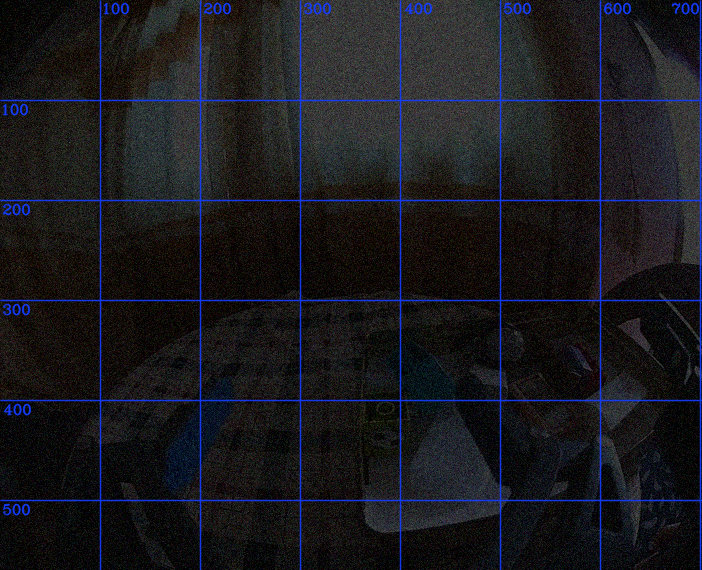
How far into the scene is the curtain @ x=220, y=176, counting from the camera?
about 25.9 inches
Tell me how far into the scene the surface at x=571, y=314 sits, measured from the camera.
about 9.5 inches
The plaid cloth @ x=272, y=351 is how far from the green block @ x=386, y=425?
about 8.3 inches
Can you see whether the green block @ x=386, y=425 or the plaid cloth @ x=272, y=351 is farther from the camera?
the plaid cloth
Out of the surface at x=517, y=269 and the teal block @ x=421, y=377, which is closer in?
the teal block @ x=421, y=377
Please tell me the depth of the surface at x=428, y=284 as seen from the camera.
about 23.2 inches
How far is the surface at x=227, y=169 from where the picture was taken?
about 25.9 inches
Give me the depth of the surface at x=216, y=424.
about 3.2 inches
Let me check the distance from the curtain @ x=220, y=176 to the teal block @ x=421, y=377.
about 29.6 inches
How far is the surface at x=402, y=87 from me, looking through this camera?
about 17.5 inches
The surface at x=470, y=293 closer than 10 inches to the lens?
no
